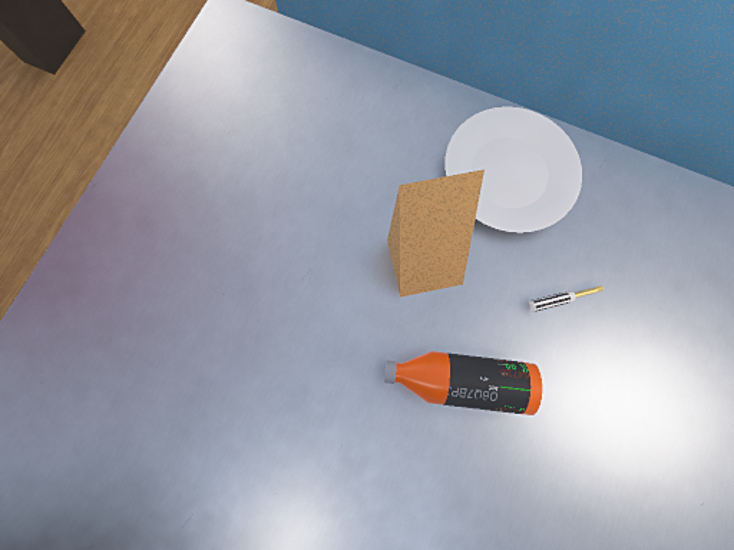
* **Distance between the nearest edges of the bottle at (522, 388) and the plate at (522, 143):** 7.6 inches
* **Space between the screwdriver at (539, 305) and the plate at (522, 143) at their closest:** 3.9 inches
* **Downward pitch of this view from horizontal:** 77°
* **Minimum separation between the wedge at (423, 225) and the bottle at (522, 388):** 3.6 inches
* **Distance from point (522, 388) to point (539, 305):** 5.5 inches
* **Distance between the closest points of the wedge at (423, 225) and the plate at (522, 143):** 1.3 inches
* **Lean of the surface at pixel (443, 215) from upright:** 25°
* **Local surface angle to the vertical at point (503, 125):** 70°
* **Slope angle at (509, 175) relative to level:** 0°
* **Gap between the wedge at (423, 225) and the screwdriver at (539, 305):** 3.9 inches
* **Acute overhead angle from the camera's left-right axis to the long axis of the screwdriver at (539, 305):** 14°
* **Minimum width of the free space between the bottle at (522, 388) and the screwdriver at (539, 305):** 3.2 inches
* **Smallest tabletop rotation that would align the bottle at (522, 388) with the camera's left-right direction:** 7°
